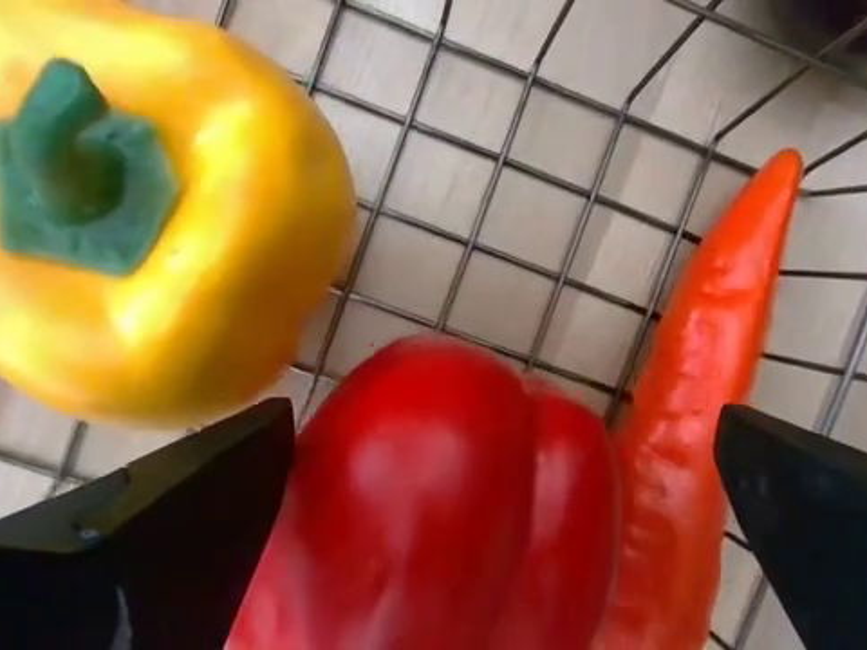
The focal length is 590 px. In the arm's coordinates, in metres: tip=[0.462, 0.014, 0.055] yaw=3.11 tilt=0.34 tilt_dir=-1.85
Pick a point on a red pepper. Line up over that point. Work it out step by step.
Red pepper: pixel (459, 488)
Going straight down, the gripper lands at: (490, 433)
Gap right in the image ≈ -0.007 m
Gap up in the image ≈ -0.009 m
Image right, in the arm's axes = (cos(yaw), sin(yaw)) = (cos(3.11), sin(3.11)) = (-1.000, 0.032)
Image up, in the arm's axes = (-sin(yaw), cos(yaw)) = (-0.032, -1.000)
Move = gap right × image right + gap up × image up = -0.007 × (-1.000, 0.032) + (-0.009) × (-0.032, -1.000) = (0.007, 0.009) m
New position = tip + move = (0.462, 0.014) + (0.007, 0.009) = (0.469, 0.023) m
Distance to move = √(0.007² + 0.009²) = 0.011 m
Lined up already (within 0.02 m)? 0.011 < 0.02, so yes
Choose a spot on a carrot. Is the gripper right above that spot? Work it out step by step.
Carrot: pixel (703, 378)
Going straight down, the gripper lands at: (490, 433)
Gap right in the image ≈ 0.062 m
Gap up in the image ≈ 0.006 m
Image right, in the arm's axes = (cos(yaw), sin(yaw)) = (cos(3.11), sin(3.11)) = (-1.000, 0.032)
Image up, in the arm's axes = (-sin(yaw), cos(yaw)) = (-0.032, -1.000)
Move = gap right × image right + gap up × image up = 0.062 × (-1.000, 0.032) + 0.006 × (-0.032, -1.000) = (-0.062, -0.004) m
New position = tip + move = (0.462, 0.014) + (-0.062, -0.004) = (0.400, 0.010) m
Distance to move = √((-0.062)² + (-0.004)²) = 0.062 m
Lined up (within 0.02 m)? 0.062 ≥ 0.02, so no
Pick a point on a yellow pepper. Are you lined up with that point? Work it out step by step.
Yellow pepper: pixel (107, 199)
Going straight down, the gripper lands at: (490, 433)
Gap right in the image ≈ -0.062 m
Gap up in the image ≈ 0.039 m
Image right, in the arm's axes = (cos(yaw), sin(yaw)) = (cos(3.11), sin(3.11)) = (-1.000, 0.032)
Image up, in the arm's axes = (-sin(yaw), cos(yaw)) = (-0.032, -1.000)
Move = gap right × image right + gap up × image up = -0.062 × (-1.000, 0.032) + 0.039 × (-0.032, -1.000) = (0.061, -0.041) m
New position = tip + move = (0.462, 0.014) + (0.061, -0.041) = (0.523, -0.027) m
Distance to move = √(0.061² + (-0.041)²) = 0.073 m
Lined up (within 0.02 m)? 0.073 ≥ 0.02, so no
